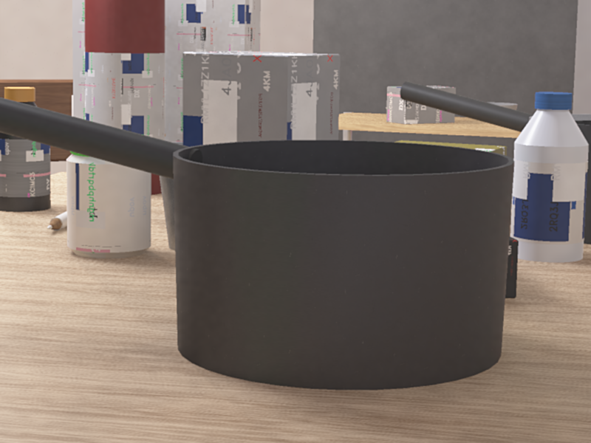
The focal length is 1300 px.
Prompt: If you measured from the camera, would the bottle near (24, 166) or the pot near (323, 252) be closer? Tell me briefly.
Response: Pretty sure it's the pot.

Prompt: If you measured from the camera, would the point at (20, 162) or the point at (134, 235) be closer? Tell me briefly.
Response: Pretty sure it's the point at (134, 235).

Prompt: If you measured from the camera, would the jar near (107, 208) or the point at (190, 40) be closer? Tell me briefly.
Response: Pretty sure it's the jar near (107, 208).

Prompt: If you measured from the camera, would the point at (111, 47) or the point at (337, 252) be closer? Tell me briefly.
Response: Pretty sure it's the point at (337, 252).

